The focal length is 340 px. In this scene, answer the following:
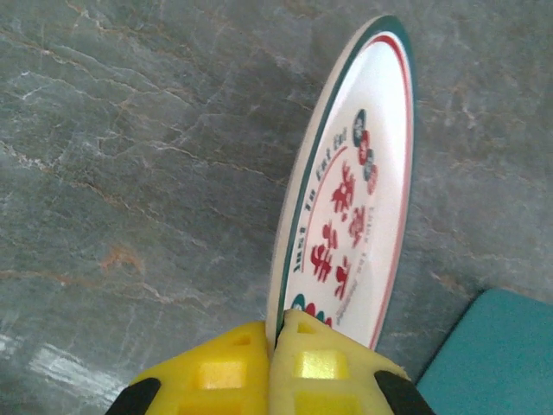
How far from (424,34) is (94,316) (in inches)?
9.51

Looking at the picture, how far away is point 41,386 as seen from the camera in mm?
151

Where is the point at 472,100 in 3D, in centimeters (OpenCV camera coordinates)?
(14.2, -7.6, 23.9)

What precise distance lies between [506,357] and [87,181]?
0.29 m

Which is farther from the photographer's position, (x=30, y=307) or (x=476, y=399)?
(x=476, y=399)

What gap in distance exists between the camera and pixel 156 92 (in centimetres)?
14.8

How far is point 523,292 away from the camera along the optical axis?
0.33 metres

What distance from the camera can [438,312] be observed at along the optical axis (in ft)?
0.89

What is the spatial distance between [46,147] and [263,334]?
116 mm

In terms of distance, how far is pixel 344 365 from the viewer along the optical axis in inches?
2.67

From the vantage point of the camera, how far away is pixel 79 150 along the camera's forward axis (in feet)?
0.46

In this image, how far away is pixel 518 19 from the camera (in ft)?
0.80

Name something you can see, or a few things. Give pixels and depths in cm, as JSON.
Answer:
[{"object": "countertop", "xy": [130, 173], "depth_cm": 15.0}]

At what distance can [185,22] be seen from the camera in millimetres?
147

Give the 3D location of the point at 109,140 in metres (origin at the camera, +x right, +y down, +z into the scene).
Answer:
(-0.069, -0.029, 0.143)

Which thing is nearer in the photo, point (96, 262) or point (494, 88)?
point (96, 262)

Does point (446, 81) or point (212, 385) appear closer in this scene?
point (212, 385)

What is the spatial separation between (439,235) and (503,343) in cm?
9.2
